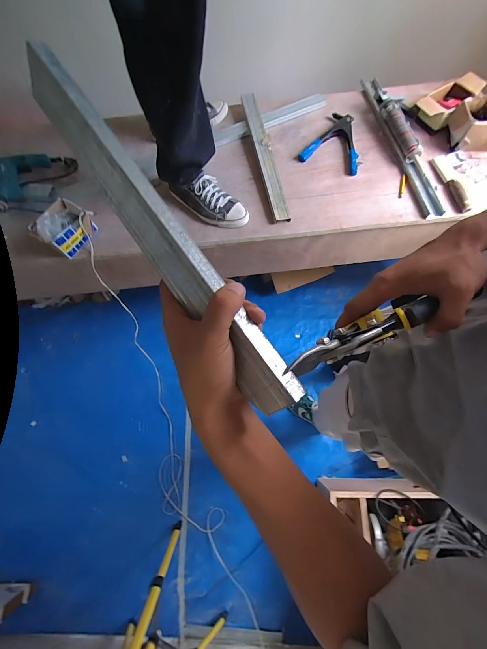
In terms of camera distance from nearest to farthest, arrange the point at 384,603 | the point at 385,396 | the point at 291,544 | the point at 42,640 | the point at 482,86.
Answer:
1. the point at 384,603
2. the point at 291,544
3. the point at 385,396
4. the point at 482,86
5. the point at 42,640

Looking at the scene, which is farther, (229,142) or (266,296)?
(266,296)

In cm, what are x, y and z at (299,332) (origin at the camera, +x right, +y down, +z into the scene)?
(29.8, 4.5, 147.9)

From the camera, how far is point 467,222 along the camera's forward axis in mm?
280

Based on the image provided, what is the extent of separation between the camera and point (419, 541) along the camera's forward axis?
87.9cm

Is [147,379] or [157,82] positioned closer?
[157,82]

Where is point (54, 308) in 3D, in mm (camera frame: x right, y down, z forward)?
(-1099, -93, 1614)

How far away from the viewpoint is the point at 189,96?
0.661m

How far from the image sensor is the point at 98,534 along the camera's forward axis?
1.253m

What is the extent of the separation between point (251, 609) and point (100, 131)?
156.6cm

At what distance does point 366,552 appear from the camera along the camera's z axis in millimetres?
246

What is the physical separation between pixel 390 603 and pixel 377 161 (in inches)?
42.54

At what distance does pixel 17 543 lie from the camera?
4.037ft

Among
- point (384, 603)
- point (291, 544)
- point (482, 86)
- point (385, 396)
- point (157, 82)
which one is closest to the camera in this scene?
point (384, 603)

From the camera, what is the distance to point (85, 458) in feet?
4.481

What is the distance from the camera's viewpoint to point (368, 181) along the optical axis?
35.45 inches

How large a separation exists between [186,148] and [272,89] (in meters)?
0.592

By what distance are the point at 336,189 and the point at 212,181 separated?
15.61 inches

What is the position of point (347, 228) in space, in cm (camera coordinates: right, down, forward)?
(31.8, -29.5, 84.9)

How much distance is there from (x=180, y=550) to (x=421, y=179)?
1671 millimetres

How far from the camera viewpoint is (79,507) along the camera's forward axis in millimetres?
1301

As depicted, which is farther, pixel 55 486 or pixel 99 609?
pixel 55 486

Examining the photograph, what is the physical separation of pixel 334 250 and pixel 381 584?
90.7cm
